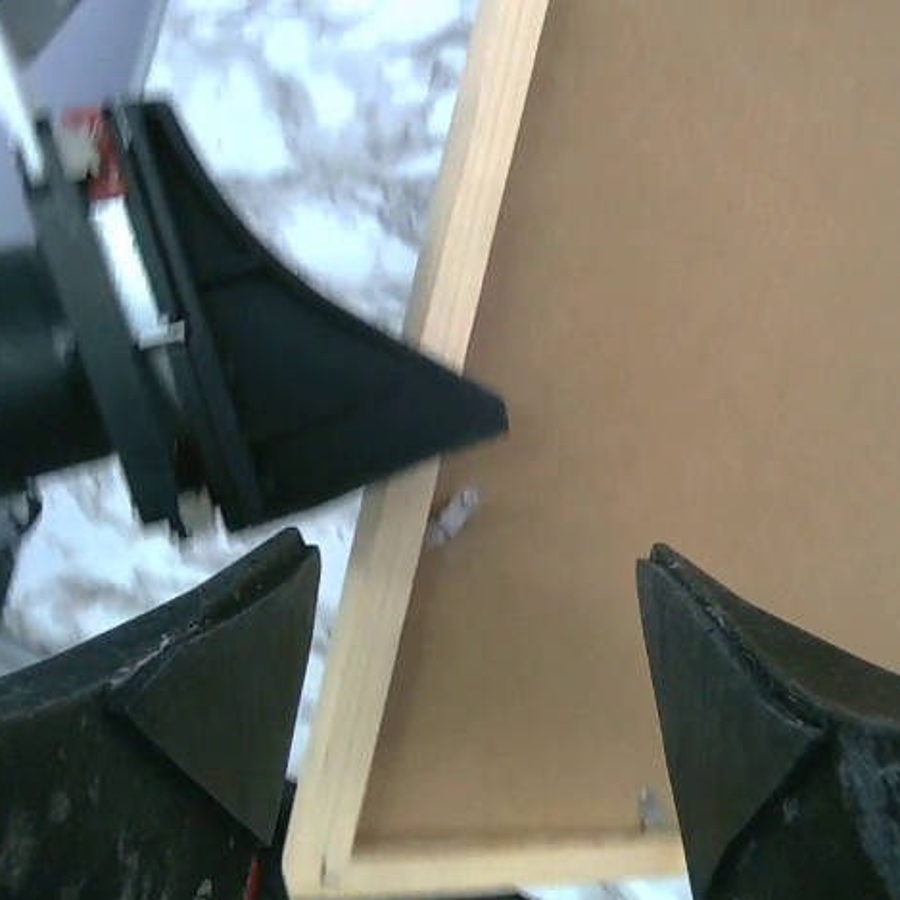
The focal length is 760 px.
Distance from the fingertips to the plain brown backing board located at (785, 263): 178 millimeters.
